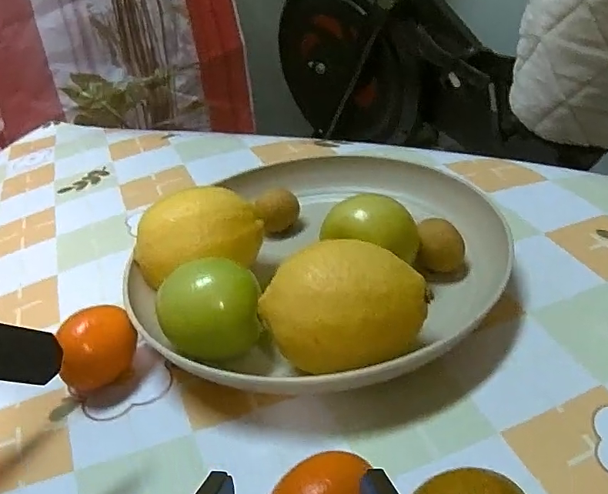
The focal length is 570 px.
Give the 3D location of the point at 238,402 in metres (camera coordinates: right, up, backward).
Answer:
(-0.028, -0.066, -0.241)

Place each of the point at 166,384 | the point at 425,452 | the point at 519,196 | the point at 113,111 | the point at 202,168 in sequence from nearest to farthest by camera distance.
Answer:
1. the point at 425,452
2. the point at 166,384
3. the point at 519,196
4. the point at 202,168
5. the point at 113,111

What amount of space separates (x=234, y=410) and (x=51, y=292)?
0.166 m

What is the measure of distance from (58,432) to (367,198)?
0.180 metres

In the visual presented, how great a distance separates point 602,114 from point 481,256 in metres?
0.511

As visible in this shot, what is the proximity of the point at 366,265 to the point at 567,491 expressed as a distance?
115 millimetres

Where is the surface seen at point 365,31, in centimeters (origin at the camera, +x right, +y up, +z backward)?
(12.7, 45.8, -115.4)

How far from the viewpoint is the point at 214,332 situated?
0.235 metres

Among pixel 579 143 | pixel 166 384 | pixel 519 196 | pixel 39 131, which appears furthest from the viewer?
pixel 579 143

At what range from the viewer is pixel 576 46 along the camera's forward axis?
2.034 feet

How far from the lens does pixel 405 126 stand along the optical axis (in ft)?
4.059

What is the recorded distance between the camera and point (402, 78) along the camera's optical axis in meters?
1.168

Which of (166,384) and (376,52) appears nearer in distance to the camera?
(166,384)

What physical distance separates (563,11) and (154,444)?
0.661 m

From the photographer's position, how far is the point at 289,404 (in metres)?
0.236

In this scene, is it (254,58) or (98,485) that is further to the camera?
(254,58)

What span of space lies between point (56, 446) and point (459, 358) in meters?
0.186

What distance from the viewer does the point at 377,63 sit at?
1196mm

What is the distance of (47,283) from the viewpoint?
343 millimetres

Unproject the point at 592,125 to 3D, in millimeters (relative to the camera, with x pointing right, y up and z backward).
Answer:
(371, 171, -675)

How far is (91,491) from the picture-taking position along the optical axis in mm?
208

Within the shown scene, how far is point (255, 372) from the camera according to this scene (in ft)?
0.813

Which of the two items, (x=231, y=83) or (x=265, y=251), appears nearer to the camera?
(x=265, y=251)
